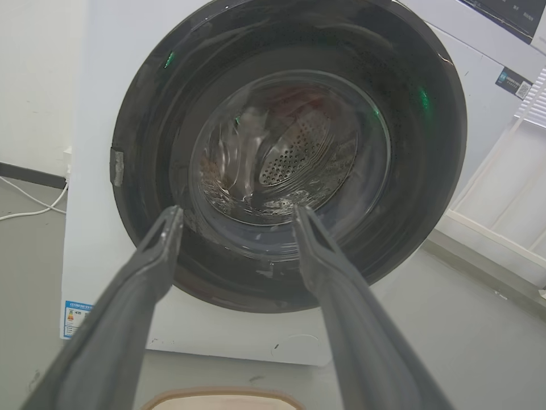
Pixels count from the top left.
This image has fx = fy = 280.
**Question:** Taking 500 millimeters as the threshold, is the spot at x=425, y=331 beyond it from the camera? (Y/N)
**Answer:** Y

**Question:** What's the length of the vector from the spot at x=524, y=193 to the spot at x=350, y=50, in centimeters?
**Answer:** About 254.8 centimeters apart.

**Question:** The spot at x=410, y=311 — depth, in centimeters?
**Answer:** That's 120.2 centimeters.

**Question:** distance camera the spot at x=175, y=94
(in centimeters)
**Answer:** Close to 32.2 centimeters.

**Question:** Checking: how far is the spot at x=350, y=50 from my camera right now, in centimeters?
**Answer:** I'd say 34.4 centimeters.

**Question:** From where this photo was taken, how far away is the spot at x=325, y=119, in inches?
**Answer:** Roughly 16.9 inches from the viewpoint.

